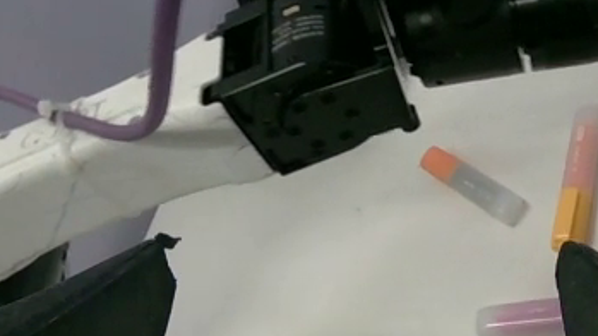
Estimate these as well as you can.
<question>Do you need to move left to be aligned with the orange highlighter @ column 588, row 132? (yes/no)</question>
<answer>no</answer>
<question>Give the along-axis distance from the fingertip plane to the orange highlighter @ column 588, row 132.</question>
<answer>260 mm</answer>
